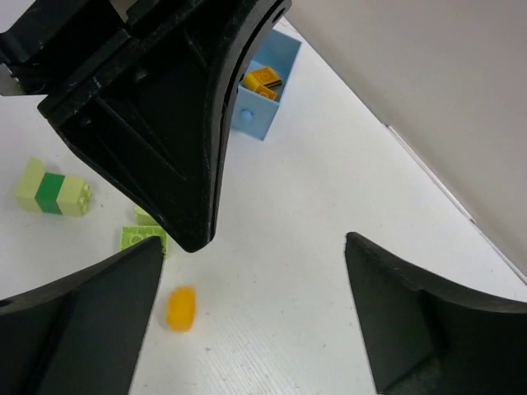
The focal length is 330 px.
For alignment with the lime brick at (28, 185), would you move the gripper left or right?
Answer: My answer: left.
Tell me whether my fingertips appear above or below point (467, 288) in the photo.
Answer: The fingertips appear above point (467, 288) in the photo.
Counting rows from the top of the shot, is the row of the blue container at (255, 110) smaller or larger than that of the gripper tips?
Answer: The row number is smaller for the blue container at (255, 110).
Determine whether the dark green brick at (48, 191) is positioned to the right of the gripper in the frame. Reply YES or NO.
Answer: NO
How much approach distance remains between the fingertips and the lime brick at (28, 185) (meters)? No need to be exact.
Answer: Estimated 0.14 meters.
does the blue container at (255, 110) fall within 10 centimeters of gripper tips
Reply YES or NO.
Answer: NO
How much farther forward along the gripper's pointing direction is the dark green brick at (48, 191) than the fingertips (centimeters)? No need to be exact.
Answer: 14 centimeters.
